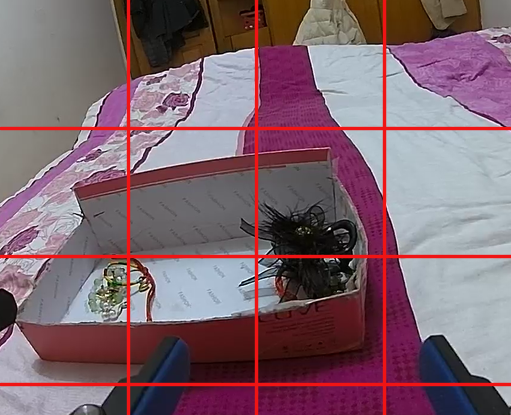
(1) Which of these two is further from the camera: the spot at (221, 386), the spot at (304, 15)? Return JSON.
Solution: {"value": "spot at (304, 15)"}
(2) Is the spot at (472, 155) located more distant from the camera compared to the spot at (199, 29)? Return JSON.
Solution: {"value": false}
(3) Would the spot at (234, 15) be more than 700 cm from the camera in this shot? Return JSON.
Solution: {"value": false}
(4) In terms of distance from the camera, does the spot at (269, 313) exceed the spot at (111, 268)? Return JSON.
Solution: {"value": false}
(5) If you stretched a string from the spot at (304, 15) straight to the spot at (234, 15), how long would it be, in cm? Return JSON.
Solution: {"value_cm": 74.5}
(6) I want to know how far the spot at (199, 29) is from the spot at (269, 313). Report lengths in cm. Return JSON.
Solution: {"value_cm": 318.5}
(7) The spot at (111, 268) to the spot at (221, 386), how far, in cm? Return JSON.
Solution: {"value_cm": 20.2}
